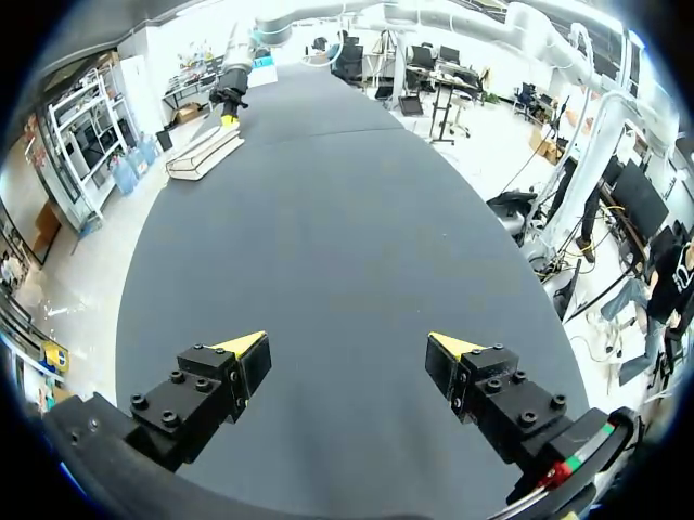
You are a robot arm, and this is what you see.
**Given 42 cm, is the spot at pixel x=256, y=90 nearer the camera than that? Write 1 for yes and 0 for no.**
0

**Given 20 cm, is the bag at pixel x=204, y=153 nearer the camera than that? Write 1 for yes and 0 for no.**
0

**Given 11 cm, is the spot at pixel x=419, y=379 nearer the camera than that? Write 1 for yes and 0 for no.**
0

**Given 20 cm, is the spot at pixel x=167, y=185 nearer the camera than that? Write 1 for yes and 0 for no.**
0

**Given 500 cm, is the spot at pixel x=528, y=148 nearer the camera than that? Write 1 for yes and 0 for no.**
1

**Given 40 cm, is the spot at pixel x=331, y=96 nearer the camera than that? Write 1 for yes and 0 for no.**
0

